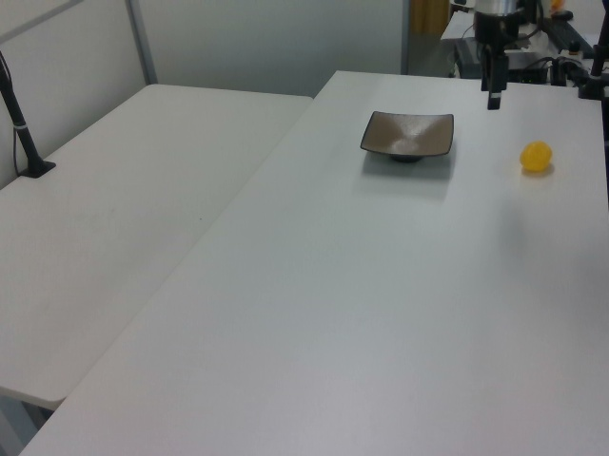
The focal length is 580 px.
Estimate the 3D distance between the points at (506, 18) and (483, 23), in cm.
4.2
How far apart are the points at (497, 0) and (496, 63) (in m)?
0.101
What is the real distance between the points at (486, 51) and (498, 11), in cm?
10.0
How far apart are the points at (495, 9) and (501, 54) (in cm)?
8.2
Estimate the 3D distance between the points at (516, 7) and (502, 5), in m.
0.025
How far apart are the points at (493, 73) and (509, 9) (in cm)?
10.5
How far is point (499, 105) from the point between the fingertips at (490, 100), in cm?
5.1
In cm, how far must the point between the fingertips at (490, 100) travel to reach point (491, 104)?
5.9
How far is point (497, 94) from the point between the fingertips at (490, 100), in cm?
6.6
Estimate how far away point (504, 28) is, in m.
0.997
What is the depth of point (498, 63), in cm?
100.2
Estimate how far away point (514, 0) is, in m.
0.967
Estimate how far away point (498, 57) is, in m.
1.014
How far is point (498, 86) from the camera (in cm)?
102.3
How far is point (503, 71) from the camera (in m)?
1.007
